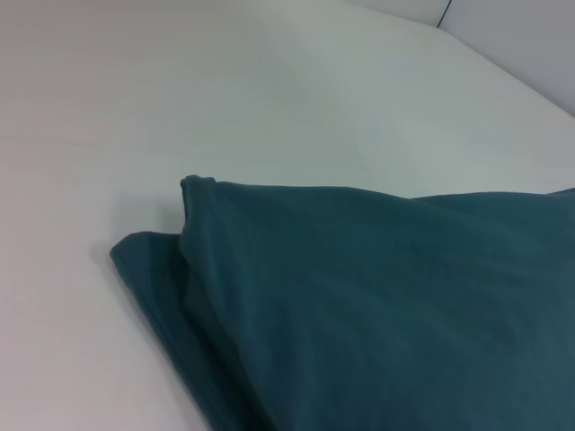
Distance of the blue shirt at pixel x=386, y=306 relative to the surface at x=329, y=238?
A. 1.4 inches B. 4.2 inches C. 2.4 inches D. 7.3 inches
C

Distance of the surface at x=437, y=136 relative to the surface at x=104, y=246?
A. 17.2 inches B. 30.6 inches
A

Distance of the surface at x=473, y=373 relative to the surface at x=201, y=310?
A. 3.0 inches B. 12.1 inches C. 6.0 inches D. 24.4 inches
C

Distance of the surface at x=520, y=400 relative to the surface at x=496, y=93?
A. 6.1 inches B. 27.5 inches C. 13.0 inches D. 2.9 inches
B

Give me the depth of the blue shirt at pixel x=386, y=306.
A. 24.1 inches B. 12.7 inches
B

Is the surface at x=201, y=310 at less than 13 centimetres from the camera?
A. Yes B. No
B

